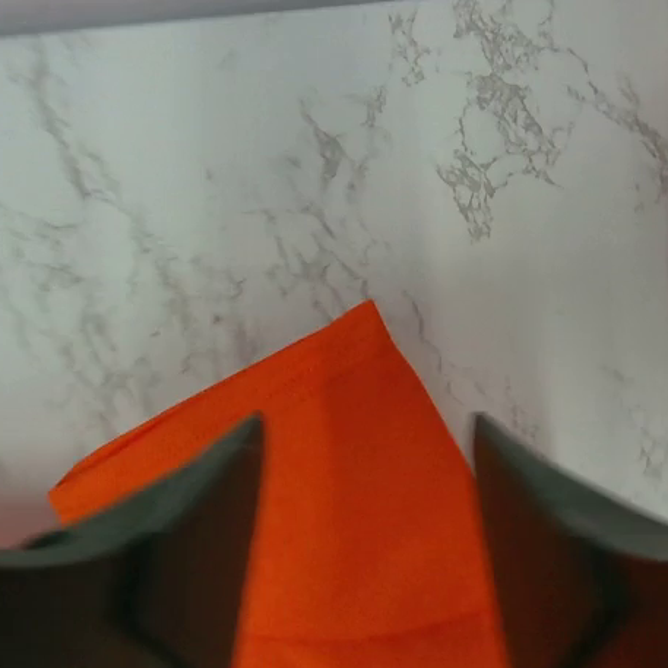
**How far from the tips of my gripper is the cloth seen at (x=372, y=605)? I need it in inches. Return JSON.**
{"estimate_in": 7.5}

